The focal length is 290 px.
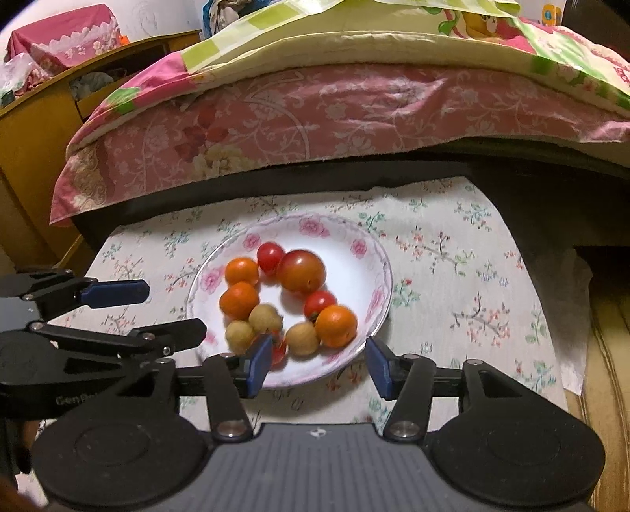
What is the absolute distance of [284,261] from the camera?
0.823 ft

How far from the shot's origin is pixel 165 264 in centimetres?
33.6

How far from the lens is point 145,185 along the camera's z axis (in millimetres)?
364

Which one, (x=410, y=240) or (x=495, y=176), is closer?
(x=410, y=240)

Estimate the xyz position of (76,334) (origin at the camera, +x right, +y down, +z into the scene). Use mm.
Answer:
(-115, 29, 103)

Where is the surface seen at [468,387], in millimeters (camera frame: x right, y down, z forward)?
(41, 32, 69)

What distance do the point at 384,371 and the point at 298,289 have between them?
0.15m

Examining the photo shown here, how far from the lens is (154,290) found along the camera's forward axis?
31.0cm

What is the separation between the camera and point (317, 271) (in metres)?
0.24

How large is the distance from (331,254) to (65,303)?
0.764ft

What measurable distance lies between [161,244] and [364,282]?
285mm

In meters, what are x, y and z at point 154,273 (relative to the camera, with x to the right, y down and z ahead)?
(-0.206, 0.000, 0.329)

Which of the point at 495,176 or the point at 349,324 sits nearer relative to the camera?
the point at 349,324

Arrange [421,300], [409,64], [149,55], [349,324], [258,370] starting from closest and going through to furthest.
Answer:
[258,370] < [349,324] < [421,300] < [409,64] < [149,55]

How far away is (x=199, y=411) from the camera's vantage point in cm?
20.9

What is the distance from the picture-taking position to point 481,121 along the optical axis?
273mm

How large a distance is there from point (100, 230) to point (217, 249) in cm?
33.4

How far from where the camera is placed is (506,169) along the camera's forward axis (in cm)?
31.1

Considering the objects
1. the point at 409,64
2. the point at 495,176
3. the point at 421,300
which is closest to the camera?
the point at 421,300

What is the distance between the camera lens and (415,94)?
0.27m

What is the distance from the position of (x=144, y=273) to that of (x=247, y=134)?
0.22m

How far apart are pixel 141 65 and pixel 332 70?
3.920ft

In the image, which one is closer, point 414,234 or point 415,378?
point 415,378
